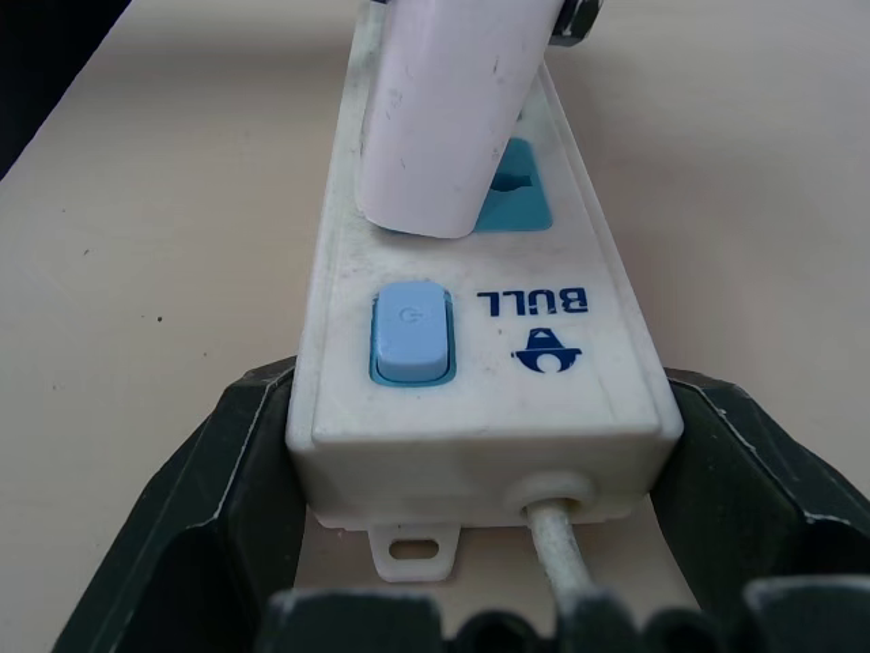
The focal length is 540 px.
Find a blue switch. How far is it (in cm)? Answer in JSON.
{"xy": [412, 309], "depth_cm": 8.2}
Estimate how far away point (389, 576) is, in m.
0.094
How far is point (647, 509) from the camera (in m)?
0.099
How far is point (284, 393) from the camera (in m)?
0.081
